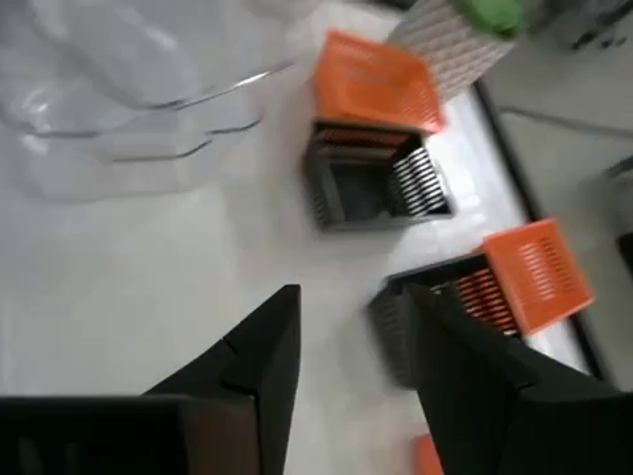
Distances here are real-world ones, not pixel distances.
The Euclidean distance from the spot at pixel <124, 275> to the spot at pixel <214, 367> measures 0.299 metres.
From the viewpoint of this photo, the spot at pixel <565, 157> is 2.511 metres away.
By my estimate, the spot at pixel <214, 367> is 0.066 metres from the camera.
The distance from the spot at pixel <4, 87> to the spot at pixel <582, 235> is 2.539 metres.
A string stretched from the spot at pixel <565, 157> to the spot at pixel <607, 38> would measure 1.636 metres.
